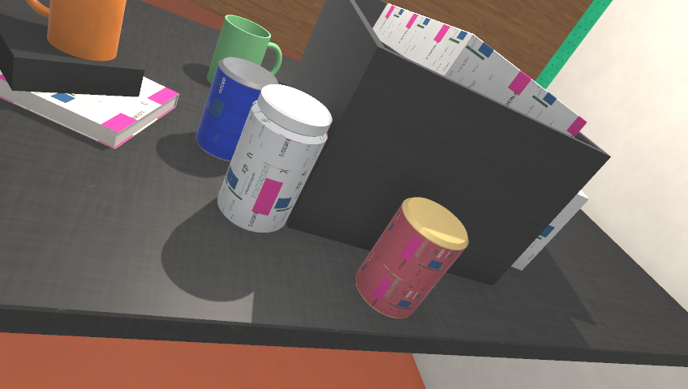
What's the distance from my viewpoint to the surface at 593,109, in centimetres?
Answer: 109.5
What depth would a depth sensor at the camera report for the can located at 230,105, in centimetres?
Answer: 48.2
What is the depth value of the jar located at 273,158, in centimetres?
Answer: 39.0
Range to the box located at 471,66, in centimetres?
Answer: 42.9
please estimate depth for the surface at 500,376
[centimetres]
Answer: 117.1
